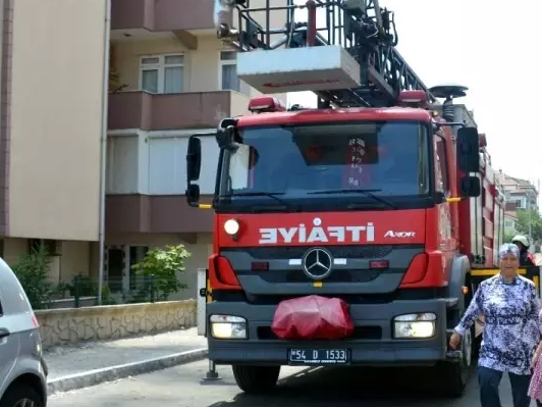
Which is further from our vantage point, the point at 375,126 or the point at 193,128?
the point at 193,128

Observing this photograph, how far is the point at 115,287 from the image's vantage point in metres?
21.3

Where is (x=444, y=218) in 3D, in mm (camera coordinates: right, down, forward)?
(1807, 160, 8986)

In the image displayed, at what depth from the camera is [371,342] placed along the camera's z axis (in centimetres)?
832

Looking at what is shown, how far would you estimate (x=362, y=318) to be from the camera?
8369 mm

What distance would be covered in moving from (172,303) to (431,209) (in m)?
11.2

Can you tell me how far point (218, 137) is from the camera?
957cm

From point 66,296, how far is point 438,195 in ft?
35.8

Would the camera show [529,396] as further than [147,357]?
No

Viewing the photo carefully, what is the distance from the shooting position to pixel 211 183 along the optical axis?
26.8 meters

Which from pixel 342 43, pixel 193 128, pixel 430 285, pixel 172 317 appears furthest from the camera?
pixel 193 128

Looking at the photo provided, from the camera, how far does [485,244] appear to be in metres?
13.0

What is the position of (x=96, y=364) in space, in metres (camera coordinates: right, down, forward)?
(-2.41, 2.26, 12.79)

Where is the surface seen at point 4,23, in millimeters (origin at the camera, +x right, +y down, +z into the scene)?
(-5788, -3955, 20433)

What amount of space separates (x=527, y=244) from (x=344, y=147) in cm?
441

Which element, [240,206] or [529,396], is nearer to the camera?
[529,396]

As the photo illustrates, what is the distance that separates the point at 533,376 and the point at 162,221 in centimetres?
1914

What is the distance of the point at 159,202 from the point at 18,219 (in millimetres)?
5207

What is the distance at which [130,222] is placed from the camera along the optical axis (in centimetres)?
2499

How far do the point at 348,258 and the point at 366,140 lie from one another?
1268 mm

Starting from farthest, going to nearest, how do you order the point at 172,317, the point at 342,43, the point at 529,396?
the point at 172,317 > the point at 342,43 > the point at 529,396

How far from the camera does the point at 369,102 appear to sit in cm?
1114

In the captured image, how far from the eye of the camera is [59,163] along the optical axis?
2187cm
